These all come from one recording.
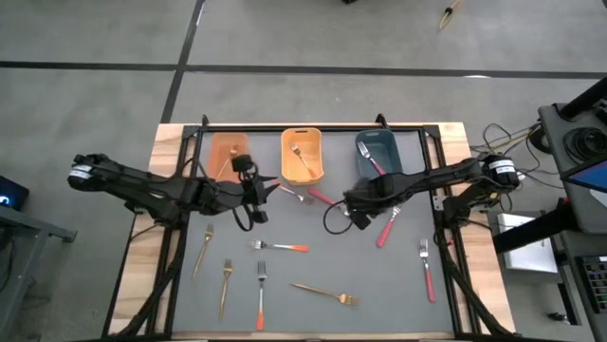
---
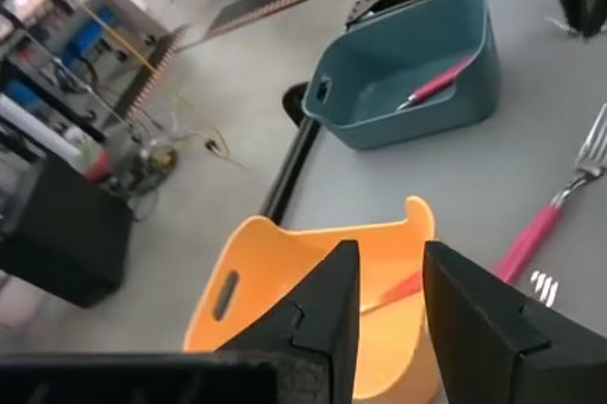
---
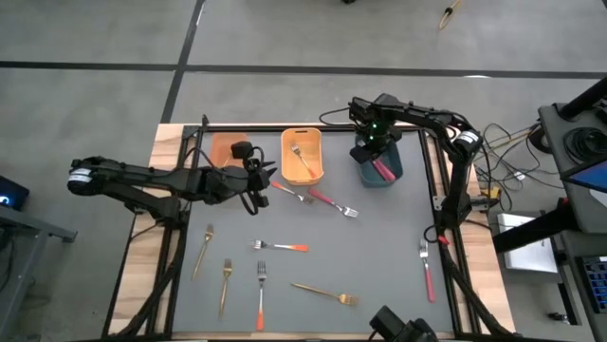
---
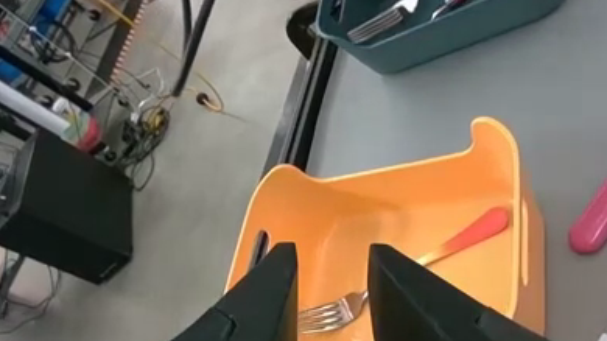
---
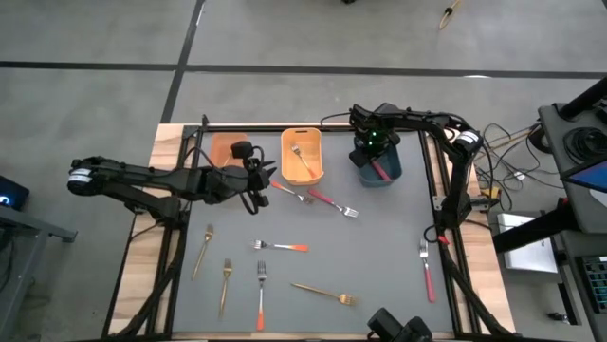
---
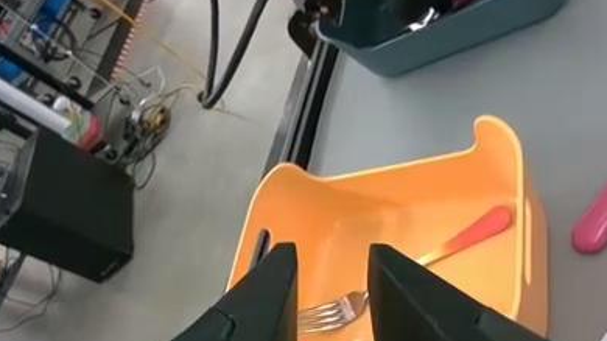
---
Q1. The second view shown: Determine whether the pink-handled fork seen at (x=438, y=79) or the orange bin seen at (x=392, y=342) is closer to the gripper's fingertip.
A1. orange bin

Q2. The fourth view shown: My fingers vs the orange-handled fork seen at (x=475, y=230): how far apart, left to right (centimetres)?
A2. 11.5 to the right

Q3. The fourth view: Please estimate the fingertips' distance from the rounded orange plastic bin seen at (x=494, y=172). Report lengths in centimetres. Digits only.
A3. 24.1

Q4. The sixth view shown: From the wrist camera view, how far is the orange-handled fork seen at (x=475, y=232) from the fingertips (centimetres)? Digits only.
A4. 25.7

